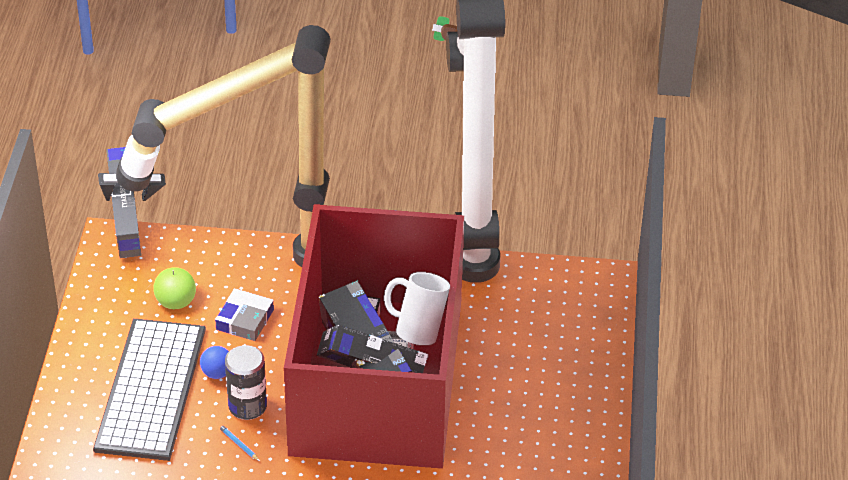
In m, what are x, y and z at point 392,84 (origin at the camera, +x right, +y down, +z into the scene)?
(-0.081, -0.402, 5.645)

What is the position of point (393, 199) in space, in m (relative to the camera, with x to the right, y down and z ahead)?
(-0.075, -0.099, 5.339)

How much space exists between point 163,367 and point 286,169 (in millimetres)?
1699

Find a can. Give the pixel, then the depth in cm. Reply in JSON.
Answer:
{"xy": [246, 382], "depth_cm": 363.0}

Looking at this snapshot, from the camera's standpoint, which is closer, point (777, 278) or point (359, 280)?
point (359, 280)

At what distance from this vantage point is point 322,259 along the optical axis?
383.8 centimetres

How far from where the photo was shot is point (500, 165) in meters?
5.431

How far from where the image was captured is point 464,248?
153.09 inches

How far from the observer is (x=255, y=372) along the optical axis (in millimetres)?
3621

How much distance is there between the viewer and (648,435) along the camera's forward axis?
10.647 ft

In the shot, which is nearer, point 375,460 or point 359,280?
point 375,460

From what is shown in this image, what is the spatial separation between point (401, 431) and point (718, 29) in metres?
2.547

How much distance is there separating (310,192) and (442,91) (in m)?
1.844

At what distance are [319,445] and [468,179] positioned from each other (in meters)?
0.547

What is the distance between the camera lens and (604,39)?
227.80 inches

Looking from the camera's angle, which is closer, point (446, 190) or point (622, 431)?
point (622, 431)

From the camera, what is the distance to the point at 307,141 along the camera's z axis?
3.753 meters

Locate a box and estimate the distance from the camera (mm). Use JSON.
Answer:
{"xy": [124, 211], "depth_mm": 3890}

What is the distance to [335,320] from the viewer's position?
365.1 centimetres
